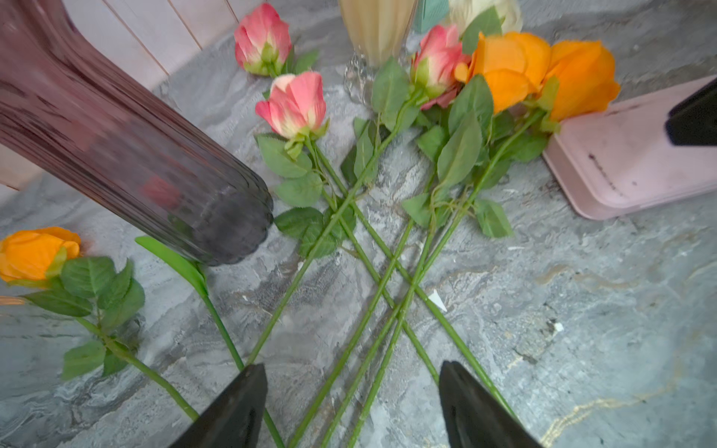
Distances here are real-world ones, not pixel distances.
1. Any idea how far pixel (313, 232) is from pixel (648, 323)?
277 mm
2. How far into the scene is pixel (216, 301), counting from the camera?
253 mm
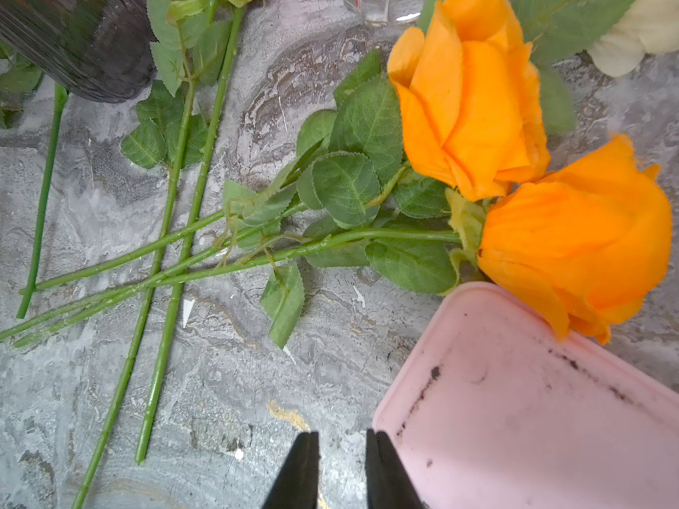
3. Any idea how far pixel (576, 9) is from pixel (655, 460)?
170 mm
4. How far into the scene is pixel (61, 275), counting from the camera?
287 mm
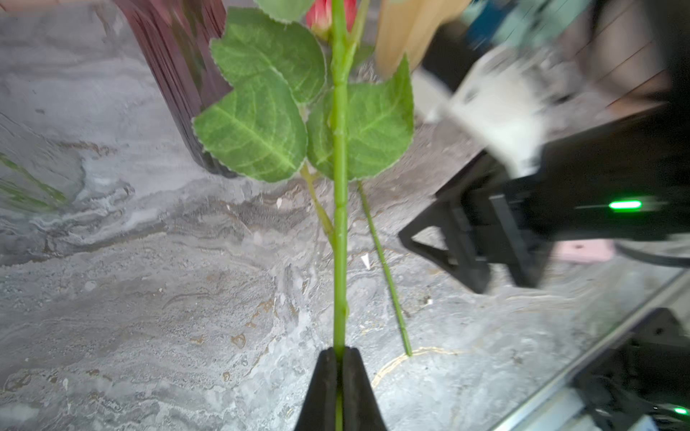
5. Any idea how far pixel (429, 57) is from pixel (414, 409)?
311 mm
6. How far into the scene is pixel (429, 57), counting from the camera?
138 mm
